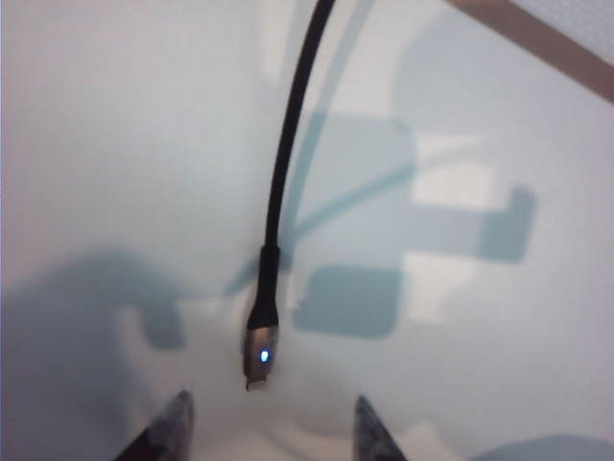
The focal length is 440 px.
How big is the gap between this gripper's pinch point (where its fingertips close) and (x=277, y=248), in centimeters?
4.2

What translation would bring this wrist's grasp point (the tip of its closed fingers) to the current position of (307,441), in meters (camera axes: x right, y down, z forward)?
(0.007, 0.037, 0.058)

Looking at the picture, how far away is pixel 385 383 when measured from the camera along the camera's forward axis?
0.465 feet

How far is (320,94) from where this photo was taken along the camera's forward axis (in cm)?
11.2

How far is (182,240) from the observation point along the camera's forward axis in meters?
0.131

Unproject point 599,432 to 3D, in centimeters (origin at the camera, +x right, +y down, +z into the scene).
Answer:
(9.2, 6.6, 14.0)

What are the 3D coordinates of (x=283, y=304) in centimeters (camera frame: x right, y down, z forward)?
(-0.9, 2.4, 13.5)

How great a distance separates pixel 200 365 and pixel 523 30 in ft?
0.439

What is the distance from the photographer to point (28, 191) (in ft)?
0.429

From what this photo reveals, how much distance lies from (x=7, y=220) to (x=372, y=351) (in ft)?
0.395

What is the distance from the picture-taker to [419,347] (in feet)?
0.445

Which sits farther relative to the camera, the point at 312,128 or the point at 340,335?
the point at 340,335

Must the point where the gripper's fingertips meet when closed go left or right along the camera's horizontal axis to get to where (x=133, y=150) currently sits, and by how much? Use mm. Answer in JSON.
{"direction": "left", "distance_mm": 41}

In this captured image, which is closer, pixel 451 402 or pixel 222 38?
pixel 222 38

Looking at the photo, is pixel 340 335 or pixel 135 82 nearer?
pixel 135 82

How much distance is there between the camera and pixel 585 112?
0.106 m

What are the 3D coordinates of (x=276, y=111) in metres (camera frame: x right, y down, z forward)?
(-0.009, -0.031, 0.114)

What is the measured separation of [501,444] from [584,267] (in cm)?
6.7

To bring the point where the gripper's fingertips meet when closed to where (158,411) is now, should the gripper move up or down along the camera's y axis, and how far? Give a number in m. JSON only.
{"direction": "down", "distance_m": 0.027}

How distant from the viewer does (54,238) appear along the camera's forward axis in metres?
0.135

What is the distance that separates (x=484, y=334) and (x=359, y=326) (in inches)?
1.48

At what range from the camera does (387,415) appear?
0.146 metres

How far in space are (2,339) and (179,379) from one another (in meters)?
0.064

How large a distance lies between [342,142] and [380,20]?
0.098 ft

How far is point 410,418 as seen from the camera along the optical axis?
146mm
